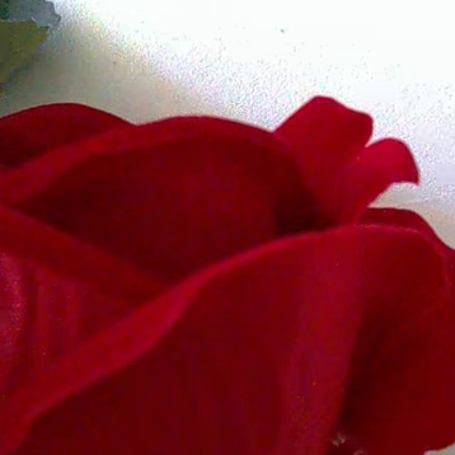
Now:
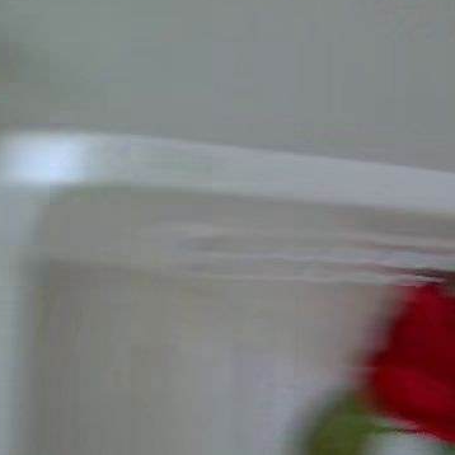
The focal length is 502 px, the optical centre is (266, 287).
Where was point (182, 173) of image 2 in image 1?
out of view
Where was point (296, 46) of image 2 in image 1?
out of view
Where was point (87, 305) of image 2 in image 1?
out of view
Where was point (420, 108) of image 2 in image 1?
out of view
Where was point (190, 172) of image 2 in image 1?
out of view
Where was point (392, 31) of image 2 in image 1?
out of view
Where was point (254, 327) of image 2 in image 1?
out of view
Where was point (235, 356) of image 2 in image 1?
out of view
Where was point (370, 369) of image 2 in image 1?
out of view
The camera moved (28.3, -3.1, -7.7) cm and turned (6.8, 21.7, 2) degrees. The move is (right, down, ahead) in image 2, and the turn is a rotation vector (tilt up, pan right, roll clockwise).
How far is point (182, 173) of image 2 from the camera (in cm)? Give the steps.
Match in image 1: out of view, so can't triangulate
Estimated depth: about 13.6 cm
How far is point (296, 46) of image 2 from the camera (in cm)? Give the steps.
Match in image 1: out of view, so can't triangulate
Estimated depth: about 28.1 cm
